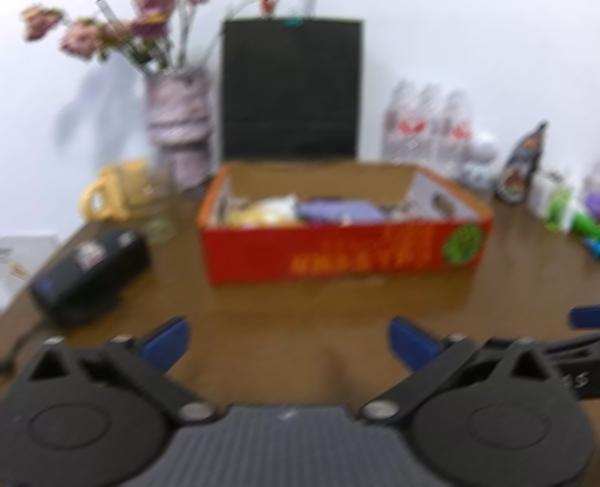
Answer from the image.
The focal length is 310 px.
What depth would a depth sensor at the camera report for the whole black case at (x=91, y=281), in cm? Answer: 26.0 centimeters
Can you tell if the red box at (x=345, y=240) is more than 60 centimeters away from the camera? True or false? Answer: false
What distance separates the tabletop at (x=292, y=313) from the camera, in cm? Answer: 29.0 centimeters
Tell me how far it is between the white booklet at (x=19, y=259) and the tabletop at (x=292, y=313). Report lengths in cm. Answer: 105.4 centimeters
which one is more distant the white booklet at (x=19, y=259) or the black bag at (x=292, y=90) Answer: the white booklet
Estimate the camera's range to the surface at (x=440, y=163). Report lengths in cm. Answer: 67.4 centimeters
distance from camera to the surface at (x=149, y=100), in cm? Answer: 49.6 centimeters
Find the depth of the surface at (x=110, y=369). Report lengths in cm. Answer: 7.7 centimeters
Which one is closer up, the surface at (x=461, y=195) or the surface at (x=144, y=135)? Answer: the surface at (x=461, y=195)
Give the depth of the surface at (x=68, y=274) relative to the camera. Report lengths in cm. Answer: 25.2 centimeters
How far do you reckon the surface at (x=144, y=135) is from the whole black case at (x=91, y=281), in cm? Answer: 49.3 centimeters
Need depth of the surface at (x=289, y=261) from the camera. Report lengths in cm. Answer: 31.4 centimeters
